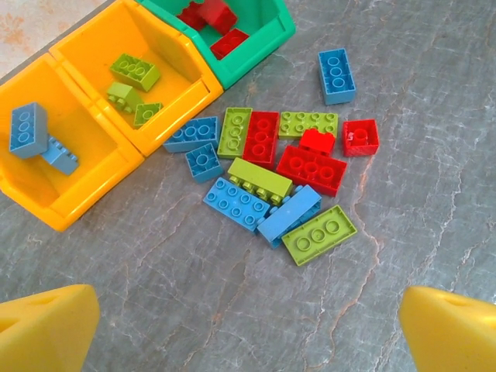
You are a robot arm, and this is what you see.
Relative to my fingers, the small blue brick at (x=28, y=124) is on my left.
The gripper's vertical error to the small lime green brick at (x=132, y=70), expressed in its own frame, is 3.6 centimetres up.
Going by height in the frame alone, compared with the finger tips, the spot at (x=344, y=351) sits lower.
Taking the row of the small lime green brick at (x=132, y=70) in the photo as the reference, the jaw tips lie below it.
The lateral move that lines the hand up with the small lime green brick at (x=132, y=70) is 15.8 centimetres left.
